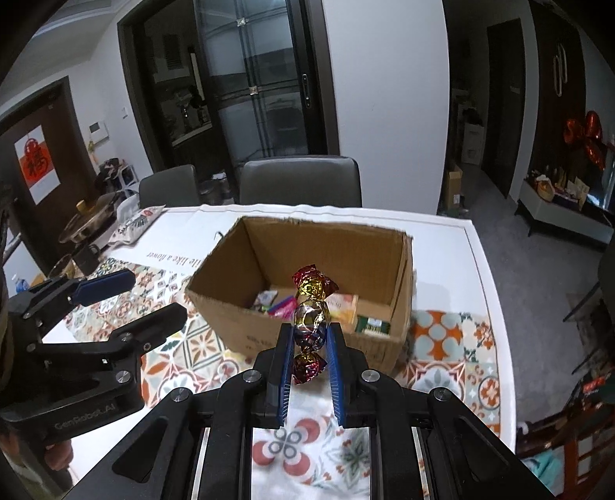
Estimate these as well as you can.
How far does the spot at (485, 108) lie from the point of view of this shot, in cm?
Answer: ~205.6 cm
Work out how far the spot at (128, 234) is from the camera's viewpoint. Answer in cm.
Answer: ~62.4 cm
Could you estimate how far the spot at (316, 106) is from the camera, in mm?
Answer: ~1182 mm
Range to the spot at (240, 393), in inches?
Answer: ~2.5 in
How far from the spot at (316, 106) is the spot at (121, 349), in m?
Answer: ~1.405 m
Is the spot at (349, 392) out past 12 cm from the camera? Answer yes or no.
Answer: no
